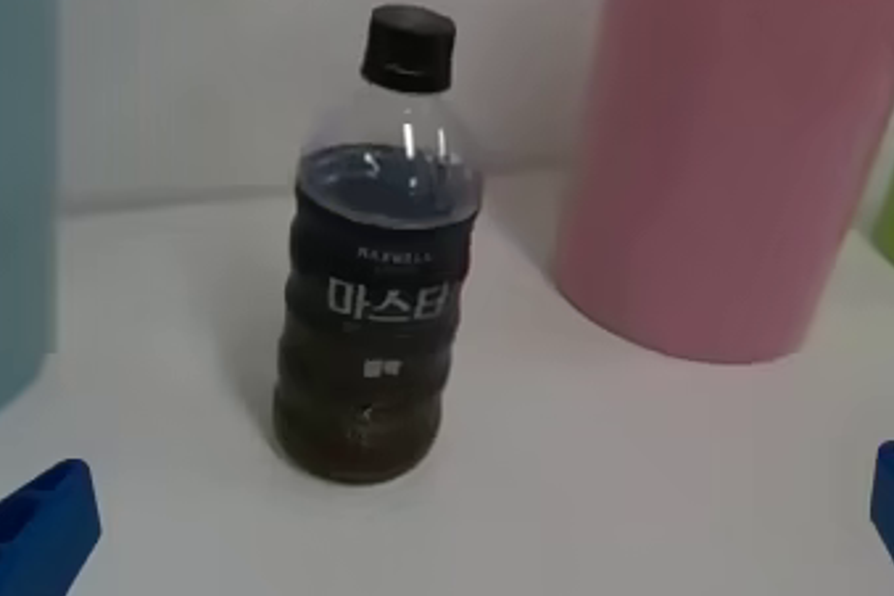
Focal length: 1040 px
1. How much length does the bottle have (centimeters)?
18.6
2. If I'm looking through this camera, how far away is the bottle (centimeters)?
35.7
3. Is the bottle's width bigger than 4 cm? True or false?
true
